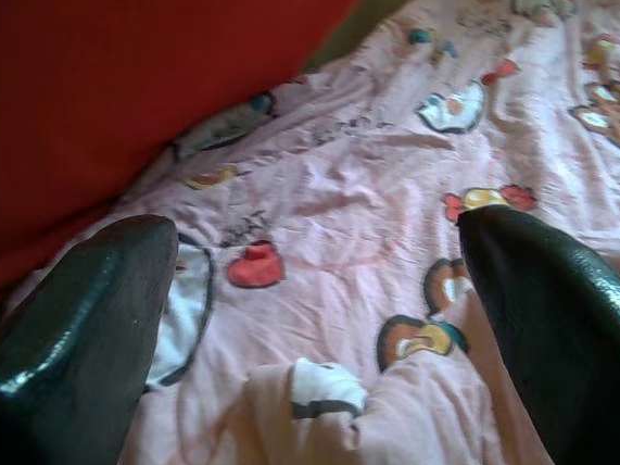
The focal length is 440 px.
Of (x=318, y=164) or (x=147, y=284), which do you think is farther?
(x=318, y=164)

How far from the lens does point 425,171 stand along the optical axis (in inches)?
22.26

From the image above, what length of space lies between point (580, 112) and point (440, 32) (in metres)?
0.306

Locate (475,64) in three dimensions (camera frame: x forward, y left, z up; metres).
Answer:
(0.760, -0.294, 0.300)

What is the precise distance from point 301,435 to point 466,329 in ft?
0.573

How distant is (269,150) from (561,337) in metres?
0.560

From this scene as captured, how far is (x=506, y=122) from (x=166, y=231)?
63.9cm

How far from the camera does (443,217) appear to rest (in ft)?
1.673

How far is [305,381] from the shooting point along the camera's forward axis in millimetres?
312

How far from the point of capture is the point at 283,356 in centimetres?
39.4

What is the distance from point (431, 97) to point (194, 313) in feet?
1.585

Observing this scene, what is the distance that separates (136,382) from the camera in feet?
0.262

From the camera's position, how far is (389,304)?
1.424ft

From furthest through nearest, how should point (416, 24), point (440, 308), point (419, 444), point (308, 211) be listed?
1. point (416, 24)
2. point (308, 211)
3. point (440, 308)
4. point (419, 444)

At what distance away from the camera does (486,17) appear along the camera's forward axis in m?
0.901

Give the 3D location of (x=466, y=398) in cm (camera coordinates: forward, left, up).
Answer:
(30.2, -10.8, -11.5)

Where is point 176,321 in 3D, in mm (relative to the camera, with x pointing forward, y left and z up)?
(419, 129, -85)

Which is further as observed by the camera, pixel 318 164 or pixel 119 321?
pixel 318 164

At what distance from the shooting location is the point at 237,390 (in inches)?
14.83

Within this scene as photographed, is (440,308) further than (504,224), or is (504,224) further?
(440,308)

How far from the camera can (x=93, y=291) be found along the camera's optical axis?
0.064m

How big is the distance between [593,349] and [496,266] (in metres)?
0.027

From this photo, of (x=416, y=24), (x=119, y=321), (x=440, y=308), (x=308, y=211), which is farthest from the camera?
(x=416, y=24)
